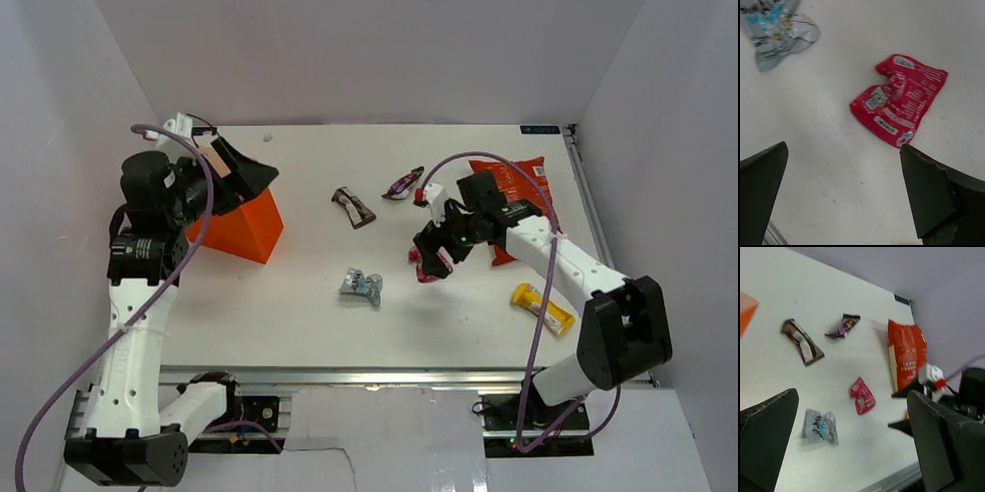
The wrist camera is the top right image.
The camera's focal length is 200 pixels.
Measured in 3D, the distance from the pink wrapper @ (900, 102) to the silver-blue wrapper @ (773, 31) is 16.3 centimeters.
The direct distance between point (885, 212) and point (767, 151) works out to 20.7 centimeters.
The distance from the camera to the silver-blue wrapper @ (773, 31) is 22.0 centimeters.
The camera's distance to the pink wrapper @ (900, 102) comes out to 21.6 centimeters.
